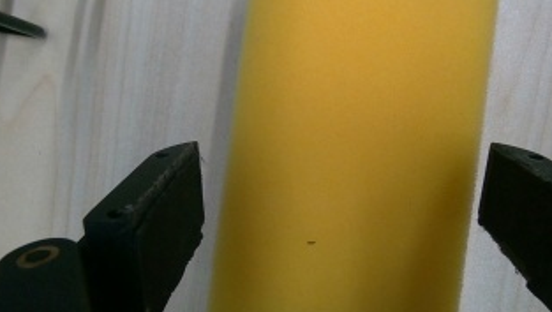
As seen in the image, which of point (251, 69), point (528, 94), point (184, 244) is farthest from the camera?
point (528, 94)

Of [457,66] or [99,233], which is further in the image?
[457,66]

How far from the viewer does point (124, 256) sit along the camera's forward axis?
68 millimetres

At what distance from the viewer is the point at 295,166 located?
0.107m

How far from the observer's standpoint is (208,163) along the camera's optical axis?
0.145m

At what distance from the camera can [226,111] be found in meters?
0.144

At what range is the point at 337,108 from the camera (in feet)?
0.346

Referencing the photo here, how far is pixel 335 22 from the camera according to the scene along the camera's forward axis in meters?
0.105

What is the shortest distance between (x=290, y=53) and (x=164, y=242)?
60 millimetres

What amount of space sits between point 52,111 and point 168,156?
0.086 metres

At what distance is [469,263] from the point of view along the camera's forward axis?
13.6cm

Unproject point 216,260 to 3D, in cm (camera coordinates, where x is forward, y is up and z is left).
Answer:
(11.2, -2.9, 1.7)

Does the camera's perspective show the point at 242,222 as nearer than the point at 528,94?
Yes

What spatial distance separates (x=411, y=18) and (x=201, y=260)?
11.0 cm

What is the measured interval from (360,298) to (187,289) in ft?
0.230

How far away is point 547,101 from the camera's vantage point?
132 mm

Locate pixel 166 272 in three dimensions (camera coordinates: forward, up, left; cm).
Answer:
(7.9, -2.3, 2.2)

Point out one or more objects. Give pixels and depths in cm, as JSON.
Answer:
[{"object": "sponge", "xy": [358, 148], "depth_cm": 10.5}]
